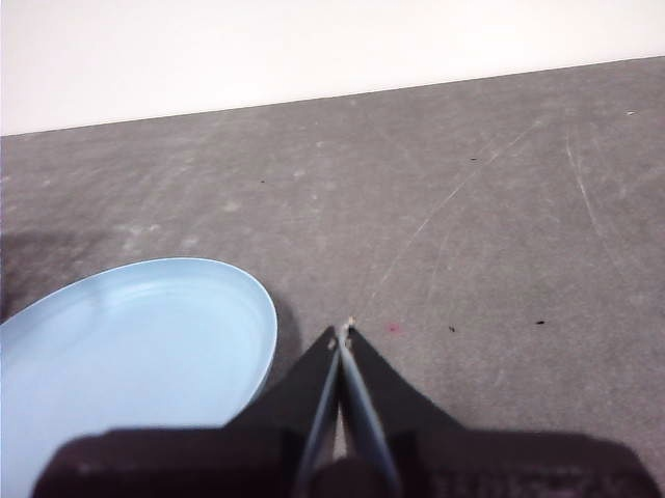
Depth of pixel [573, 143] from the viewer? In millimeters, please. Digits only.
478
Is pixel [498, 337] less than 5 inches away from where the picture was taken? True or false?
false
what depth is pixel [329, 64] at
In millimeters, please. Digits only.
712
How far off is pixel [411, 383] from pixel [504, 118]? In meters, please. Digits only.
0.407
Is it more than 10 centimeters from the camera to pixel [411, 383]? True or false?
true
